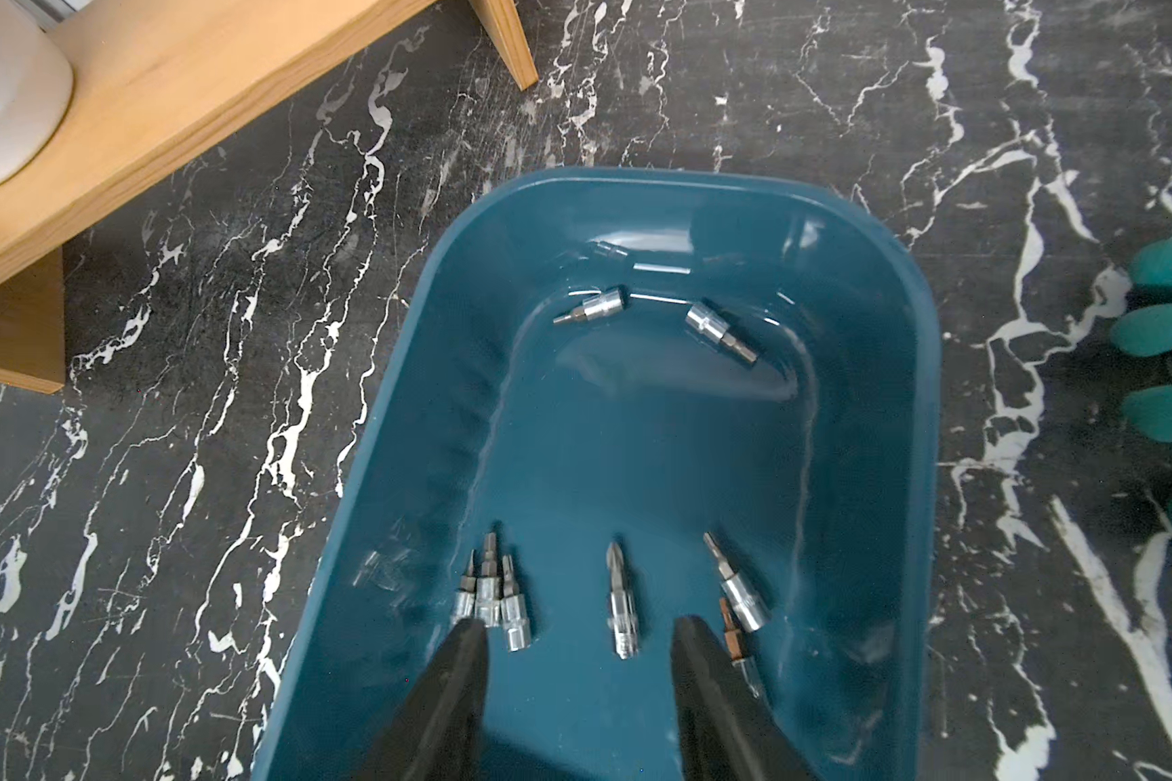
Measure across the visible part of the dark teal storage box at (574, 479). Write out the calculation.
Physical size ~ 17.2 cm
Edges: (351, 469), (932, 497)
Size in the image = sqrt((932 - 351)**2 + (497 - 469)**2) = 582 px
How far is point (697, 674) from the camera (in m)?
0.082
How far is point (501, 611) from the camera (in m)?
0.186
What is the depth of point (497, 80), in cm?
28.8
